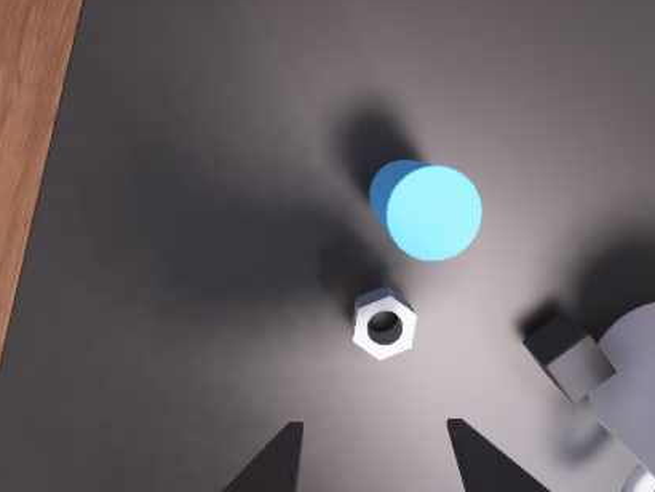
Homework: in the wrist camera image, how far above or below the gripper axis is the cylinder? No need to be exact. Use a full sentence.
The end-effector-frame vertical offset from the gripper line to the cylinder comes out to 74 millimetres up.
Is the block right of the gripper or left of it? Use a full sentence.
Aligning the TCP with the block requires a shift to the right.
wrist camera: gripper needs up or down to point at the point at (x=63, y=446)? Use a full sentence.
To point straight at the point at (x=63, y=446), the robot's hand shifts in its camera picture down.
